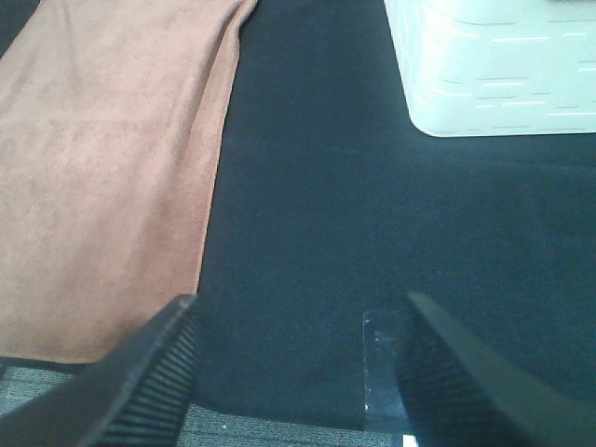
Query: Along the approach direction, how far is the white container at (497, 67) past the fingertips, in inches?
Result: 11.1 inches
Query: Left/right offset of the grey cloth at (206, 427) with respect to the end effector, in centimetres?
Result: left by 6.2 centimetres
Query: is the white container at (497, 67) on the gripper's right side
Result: yes
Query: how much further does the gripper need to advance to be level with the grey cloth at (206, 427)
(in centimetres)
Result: 15.7 centimetres
